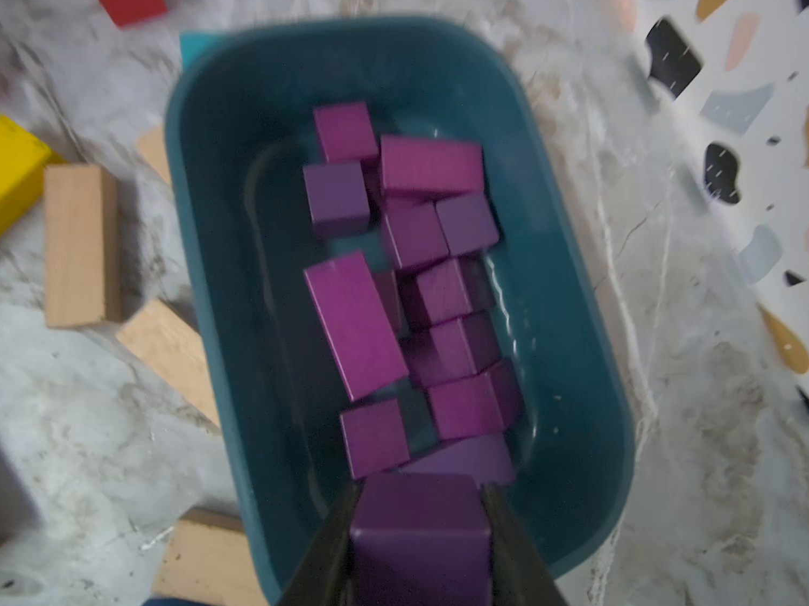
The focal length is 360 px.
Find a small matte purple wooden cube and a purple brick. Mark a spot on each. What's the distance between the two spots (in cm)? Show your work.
Small matte purple wooden cube: pixel (477, 405), depth ≈ 19.8 cm
Purple brick: pixel (354, 320), depth ≈ 16.7 cm
Offset in the image plane ≈ 7.6 cm
Depth offset = 19.8 - 16.7 = 3.1 cm
Total distance = √(offset in the image plane² + depth offset²) = √(7.6² + 3.1²) = 8.2 cm
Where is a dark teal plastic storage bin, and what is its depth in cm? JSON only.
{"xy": [434, 80], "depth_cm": 20.6}
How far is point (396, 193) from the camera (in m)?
0.204
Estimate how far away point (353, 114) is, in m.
0.199
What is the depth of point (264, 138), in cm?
20.3
